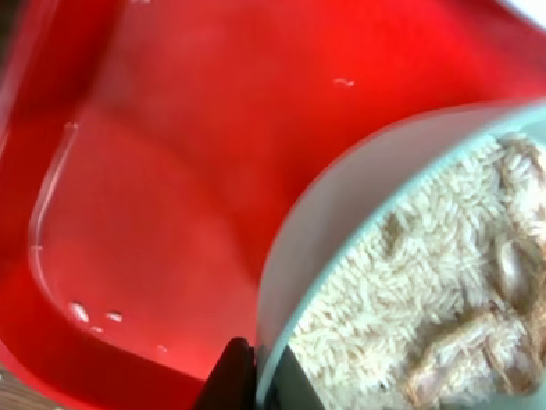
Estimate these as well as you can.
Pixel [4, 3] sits 107 millimetres from the camera.
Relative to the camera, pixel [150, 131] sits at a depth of 121 millimetres.
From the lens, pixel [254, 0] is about 112 millimetres away.
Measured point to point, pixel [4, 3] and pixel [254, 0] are 62 millimetres apart.
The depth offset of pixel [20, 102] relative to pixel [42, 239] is -24 millimetres.
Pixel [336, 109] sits 124 millimetres from the camera.
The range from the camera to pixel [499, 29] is 121 millimetres.
